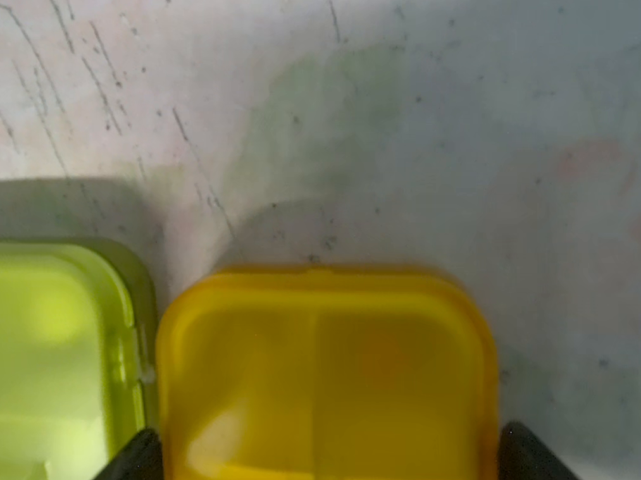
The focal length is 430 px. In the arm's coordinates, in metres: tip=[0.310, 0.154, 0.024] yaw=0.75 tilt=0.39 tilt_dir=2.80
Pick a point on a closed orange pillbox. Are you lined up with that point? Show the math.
Closed orange pillbox: pixel (325, 400)
Going straight down, the gripper lands at: (322, 443)
Offset right in the image ≈ 0.002 m
Offset up in the image ≈ 0.016 m
Image right, in the arm's axes = (cos(yaw), sin(yaw)) = (cos(0.75), sin(0.75)) = (0.732, 0.682)
Image up, in the arm's axes = (-sin(yaw), cos(yaw)) = (-0.682, 0.732)
Move = offset right × image right + offset up × image up = 0.002 × (0.732, 0.682) + 0.016 × (-0.682, 0.732) = (-0.009, 0.013) m
New position = tip + move = (0.310, 0.154) + (-0.009, 0.013) = (0.301, 0.167) m
Length of the move = √((-0.009)² + 0.013²) = 0.016 m
Lined up (within 0.02 m)? 0.016 < 0.02, so yes
